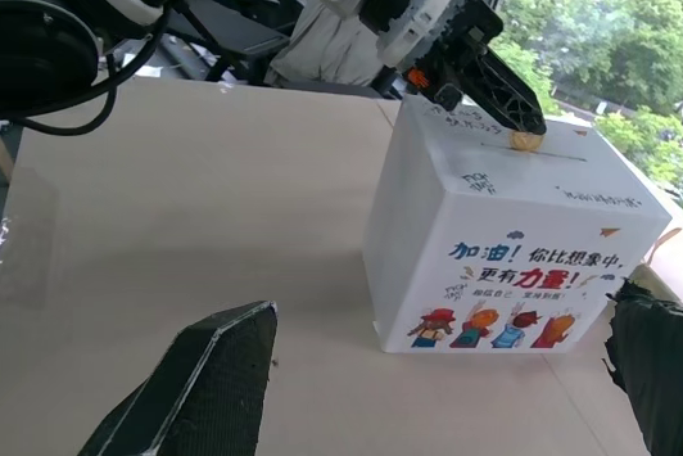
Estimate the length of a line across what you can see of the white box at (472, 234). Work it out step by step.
Real size ≈ 22.8 cm
Edges: (370, 219), (639, 260)
Apparent size = √((639 − 370)² + (260 − 219)²) = 272 px
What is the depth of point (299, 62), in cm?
107.7
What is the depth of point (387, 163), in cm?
43.4
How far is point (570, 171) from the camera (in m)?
0.384
